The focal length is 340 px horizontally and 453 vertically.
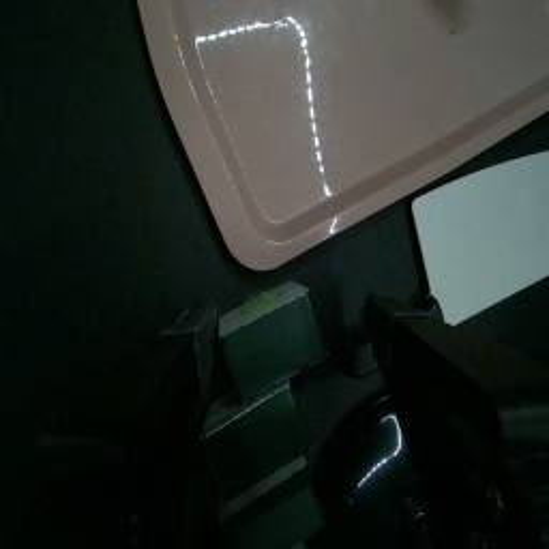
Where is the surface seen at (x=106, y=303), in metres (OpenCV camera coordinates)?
(-0.071, 0.010, 0.141)

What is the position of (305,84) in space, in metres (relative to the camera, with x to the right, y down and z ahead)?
(0.013, -0.065, 0.154)

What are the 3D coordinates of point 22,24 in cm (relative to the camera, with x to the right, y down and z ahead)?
(-10.1, -7.4, 13.3)

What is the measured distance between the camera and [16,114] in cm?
13.3

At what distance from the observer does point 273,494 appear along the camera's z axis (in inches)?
5.10

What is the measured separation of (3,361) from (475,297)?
0.216 m

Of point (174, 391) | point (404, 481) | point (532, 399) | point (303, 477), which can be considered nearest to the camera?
point (532, 399)

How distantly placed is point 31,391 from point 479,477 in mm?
158

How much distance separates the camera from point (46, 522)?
0.066 meters

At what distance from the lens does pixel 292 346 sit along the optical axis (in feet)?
0.415

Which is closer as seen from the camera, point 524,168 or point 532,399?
point 532,399

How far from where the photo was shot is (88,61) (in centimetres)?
13.8

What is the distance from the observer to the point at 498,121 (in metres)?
0.168

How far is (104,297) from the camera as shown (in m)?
0.140

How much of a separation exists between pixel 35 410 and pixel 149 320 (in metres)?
0.052

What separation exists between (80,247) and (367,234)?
12.8cm

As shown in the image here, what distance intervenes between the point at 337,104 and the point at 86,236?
0.119 m

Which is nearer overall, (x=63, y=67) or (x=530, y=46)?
(x=63, y=67)

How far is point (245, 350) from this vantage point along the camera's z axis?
12.3 centimetres

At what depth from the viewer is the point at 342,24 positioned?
0.156 m

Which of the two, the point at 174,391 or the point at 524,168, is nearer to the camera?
the point at 174,391

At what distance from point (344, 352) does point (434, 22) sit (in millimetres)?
130

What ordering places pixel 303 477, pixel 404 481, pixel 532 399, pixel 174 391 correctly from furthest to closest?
pixel 404 481
pixel 303 477
pixel 174 391
pixel 532 399
